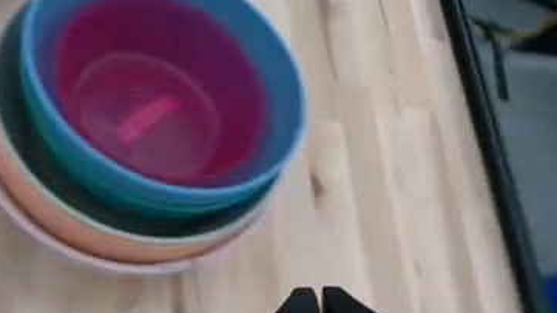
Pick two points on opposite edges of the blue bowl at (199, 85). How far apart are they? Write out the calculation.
True size ≈ 14.8 cm
Edge pixels: (23, 85), (301, 85)
Size in pixels = 301 - 23 = 278 px
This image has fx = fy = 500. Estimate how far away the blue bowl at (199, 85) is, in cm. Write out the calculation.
Distance from the camera = focal length × true size / size in pixels = 500 × 14.8 / 278 = 26.6 cm
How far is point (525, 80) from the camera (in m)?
2.397
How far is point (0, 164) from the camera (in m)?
0.244
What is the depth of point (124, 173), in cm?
22.4
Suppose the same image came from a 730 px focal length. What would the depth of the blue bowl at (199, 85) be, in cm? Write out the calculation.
Distance from the camera = focal length × true size / size in pixels = 730 × 14.8 / 278 = 38.9 cm
